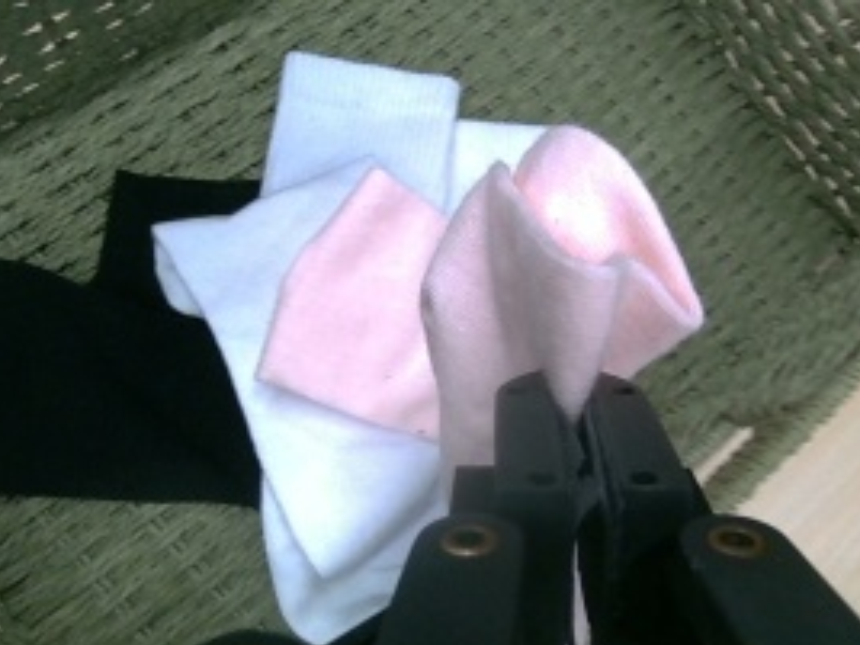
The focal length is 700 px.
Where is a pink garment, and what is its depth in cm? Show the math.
Position in the image: (344, 354)
Edges: (343, 409), (414, 196)
Size in pixels = sqrt((414 - 343)**2 + (409 - 196)**2) = 225 px
True size ~ 7.8 cm
Depth = focal length * true size / size in pixels = 700 * 7.8 / 225 = 24.3 cm
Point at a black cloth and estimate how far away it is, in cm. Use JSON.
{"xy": [56, 389], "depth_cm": 23.7}
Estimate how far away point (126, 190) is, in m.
0.250
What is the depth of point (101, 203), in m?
0.259
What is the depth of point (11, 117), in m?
0.254
